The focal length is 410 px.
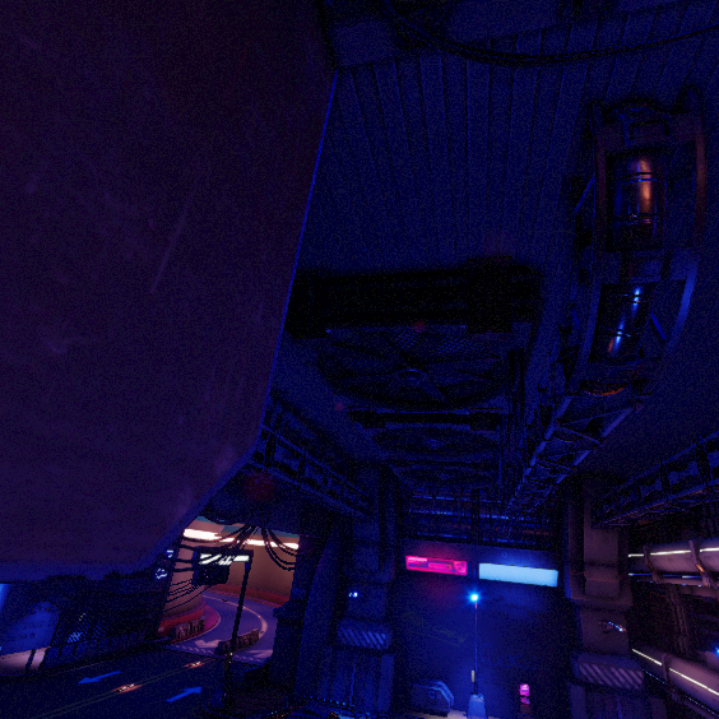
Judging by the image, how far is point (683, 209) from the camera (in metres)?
6.02

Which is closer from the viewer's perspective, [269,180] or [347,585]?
[269,180]

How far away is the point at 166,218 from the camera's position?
201 centimetres

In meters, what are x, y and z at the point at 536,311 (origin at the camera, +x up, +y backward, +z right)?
(0.84, -7.17, 3.15)

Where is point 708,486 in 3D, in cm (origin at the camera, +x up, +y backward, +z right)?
(-334, -1028, 917)

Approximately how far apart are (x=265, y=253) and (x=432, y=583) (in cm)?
2798

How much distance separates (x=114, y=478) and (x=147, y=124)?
1561 millimetres

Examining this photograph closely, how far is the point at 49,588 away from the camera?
2792 centimetres

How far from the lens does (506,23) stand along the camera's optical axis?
3985 millimetres

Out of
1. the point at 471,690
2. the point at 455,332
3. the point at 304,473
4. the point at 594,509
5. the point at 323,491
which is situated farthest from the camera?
the point at 471,690

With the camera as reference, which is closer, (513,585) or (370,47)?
(370,47)

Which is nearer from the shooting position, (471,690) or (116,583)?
(471,690)

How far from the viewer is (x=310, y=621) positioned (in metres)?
23.1

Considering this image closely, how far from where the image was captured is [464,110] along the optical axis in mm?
5150

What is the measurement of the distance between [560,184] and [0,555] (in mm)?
6893

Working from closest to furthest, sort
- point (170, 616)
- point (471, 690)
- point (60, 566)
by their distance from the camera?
point (60, 566) → point (471, 690) → point (170, 616)

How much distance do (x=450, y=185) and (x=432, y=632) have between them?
27018 millimetres

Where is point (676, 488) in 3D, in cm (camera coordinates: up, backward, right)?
(-410, -1239, 1001)

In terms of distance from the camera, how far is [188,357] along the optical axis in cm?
212

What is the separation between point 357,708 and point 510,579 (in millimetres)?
11210

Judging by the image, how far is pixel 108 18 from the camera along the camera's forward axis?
5.69 feet

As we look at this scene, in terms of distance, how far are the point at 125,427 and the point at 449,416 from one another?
11.7m

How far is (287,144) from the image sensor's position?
131 inches
